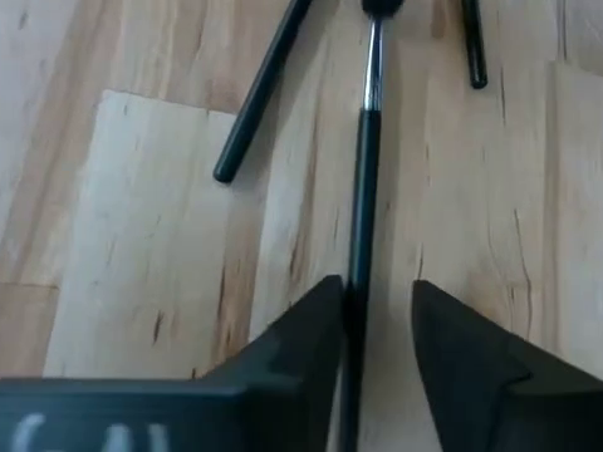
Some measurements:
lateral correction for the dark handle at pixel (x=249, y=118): left
